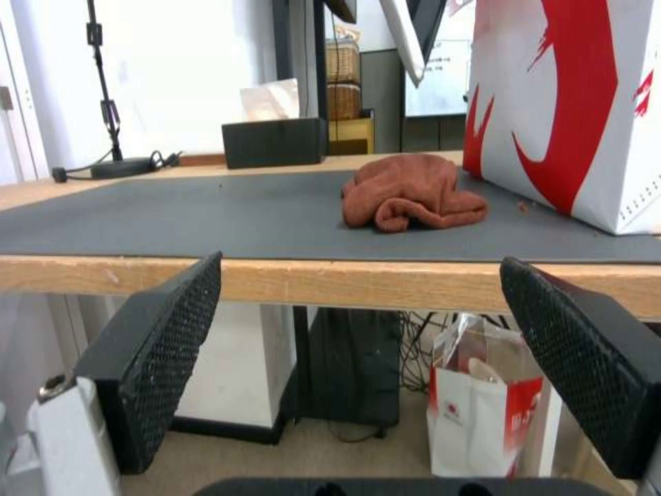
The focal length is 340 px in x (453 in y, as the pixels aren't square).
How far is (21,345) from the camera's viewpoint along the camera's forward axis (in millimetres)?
969

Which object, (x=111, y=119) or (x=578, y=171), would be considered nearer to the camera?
(x=578, y=171)

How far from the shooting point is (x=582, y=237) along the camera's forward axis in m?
0.304

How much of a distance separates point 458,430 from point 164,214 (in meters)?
0.946

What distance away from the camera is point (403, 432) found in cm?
118.1

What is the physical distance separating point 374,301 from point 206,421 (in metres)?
1.165

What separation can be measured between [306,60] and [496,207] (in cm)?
103.7

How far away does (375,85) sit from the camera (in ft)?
8.657

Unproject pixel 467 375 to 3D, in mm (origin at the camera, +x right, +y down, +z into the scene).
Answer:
(397, 276, 985)

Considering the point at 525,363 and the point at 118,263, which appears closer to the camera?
the point at 118,263

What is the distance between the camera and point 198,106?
1108 millimetres

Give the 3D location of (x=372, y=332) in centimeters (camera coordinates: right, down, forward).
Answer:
(18.8, 28.8, 156.2)

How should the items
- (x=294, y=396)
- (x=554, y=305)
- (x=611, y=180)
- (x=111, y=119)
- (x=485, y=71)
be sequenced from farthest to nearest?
(x=294, y=396), (x=111, y=119), (x=485, y=71), (x=611, y=180), (x=554, y=305)

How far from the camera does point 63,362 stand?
107.3 centimetres

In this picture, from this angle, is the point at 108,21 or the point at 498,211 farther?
the point at 108,21

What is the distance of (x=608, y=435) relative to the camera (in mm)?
79

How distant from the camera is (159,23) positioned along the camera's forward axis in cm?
105.6

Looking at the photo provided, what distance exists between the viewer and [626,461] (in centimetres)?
7.6

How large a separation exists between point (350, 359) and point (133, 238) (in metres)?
1.144

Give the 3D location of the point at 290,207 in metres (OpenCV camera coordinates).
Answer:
(-0.056, -0.044, 0.464)

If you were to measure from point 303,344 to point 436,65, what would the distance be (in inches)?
68.22

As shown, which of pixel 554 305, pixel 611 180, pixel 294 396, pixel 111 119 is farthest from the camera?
pixel 294 396

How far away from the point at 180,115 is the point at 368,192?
999 millimetres
